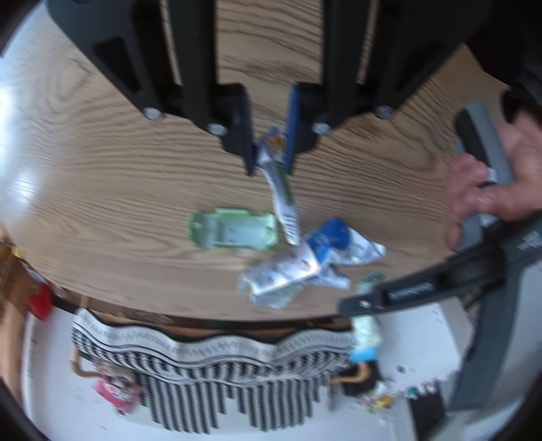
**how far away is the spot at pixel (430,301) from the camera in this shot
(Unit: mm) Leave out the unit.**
77

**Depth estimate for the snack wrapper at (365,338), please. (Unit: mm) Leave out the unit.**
138

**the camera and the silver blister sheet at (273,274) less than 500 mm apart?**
yes

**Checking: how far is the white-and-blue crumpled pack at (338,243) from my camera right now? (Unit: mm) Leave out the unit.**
200

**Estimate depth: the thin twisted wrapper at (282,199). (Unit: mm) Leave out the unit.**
123

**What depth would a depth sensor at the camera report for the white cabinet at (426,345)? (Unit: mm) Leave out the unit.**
891

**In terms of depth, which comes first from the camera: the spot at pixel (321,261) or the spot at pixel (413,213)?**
spot at pixel (321,261)

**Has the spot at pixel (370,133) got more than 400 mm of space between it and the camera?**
no

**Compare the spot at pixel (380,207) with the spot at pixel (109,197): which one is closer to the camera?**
spot at pixel (109,197)

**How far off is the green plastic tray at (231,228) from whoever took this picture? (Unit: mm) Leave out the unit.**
192

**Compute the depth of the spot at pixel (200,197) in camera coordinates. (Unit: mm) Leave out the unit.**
184

